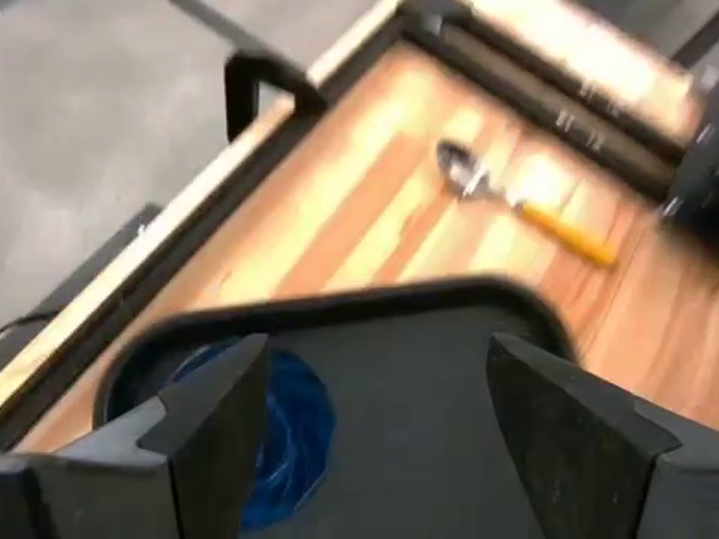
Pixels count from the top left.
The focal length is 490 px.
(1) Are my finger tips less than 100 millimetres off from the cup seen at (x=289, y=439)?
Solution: no
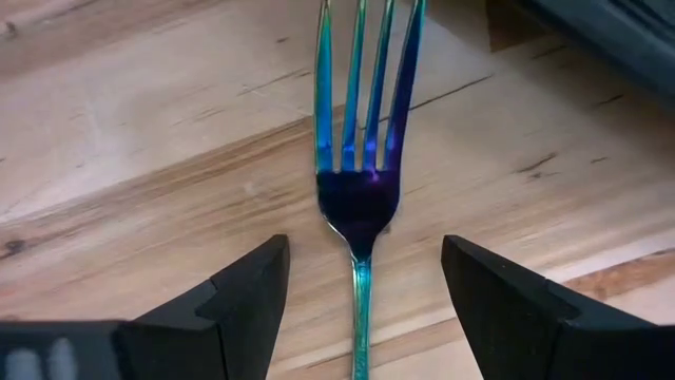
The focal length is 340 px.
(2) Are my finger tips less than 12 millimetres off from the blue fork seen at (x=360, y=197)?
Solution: no
